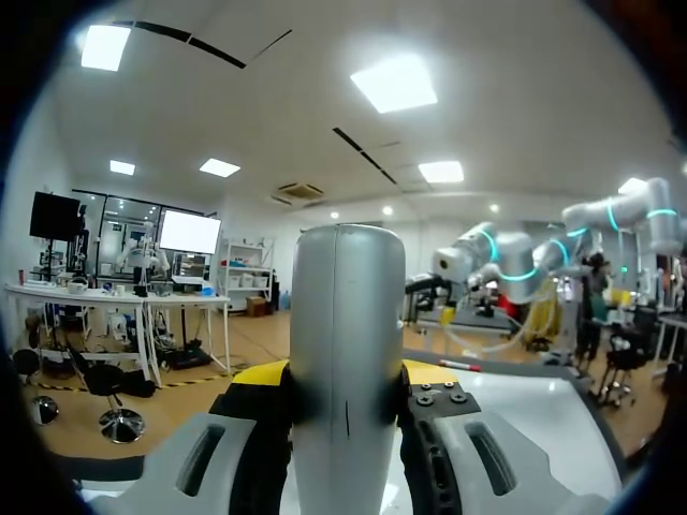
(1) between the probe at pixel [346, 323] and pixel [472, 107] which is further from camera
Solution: pixel [472, 107]
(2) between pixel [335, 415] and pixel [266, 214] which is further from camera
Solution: pixel [266, 214]
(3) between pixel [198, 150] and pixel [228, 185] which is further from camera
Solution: pixel [228, 185]
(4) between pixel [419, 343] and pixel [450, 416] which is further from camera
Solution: pixel [419, 343]
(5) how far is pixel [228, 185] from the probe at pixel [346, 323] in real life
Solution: about 4.68 m
